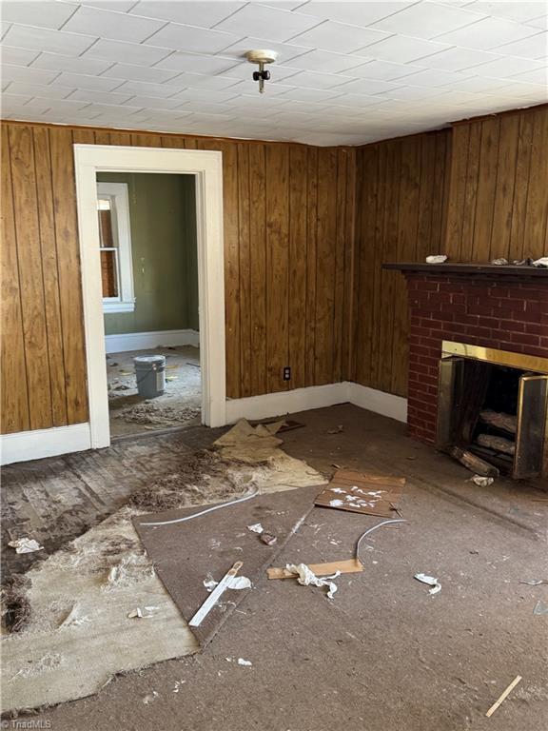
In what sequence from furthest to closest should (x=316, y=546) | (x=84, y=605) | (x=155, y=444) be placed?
1. (x=155, y=444)
2. (x=316, y=546)
3. (x=84, y=605)

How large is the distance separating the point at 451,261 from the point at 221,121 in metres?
1.86

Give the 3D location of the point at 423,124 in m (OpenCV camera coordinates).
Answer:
(1.05, -1.69, 4.30)

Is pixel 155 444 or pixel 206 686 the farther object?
pixel 155 444

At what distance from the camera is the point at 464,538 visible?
10.6 ft

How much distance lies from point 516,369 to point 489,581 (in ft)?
5.57

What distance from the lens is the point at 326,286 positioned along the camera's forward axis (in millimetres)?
5559

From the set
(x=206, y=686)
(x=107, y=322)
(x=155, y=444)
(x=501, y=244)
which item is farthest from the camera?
(x=107, y=322)

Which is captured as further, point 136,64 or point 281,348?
point 281,348

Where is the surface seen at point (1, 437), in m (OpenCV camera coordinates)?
(-1.91, 0.50, 4.30)

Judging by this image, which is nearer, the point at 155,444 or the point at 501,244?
the point at 501,244

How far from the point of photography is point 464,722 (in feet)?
6.61

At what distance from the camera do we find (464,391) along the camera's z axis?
4391 millimetres

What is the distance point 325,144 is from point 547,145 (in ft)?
6.62

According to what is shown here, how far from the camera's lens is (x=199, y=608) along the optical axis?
8.59 feet

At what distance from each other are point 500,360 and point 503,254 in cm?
69

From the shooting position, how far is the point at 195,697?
6.98 feet

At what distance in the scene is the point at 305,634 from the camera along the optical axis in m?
2.47

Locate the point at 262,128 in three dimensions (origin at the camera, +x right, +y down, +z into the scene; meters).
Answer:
(-0.09, -1.70, 4.41)

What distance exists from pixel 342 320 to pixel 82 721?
13.8ft

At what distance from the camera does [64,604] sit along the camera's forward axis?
2.66 metres

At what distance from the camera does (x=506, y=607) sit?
8.63 ft

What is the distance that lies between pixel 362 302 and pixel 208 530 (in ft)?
9.69
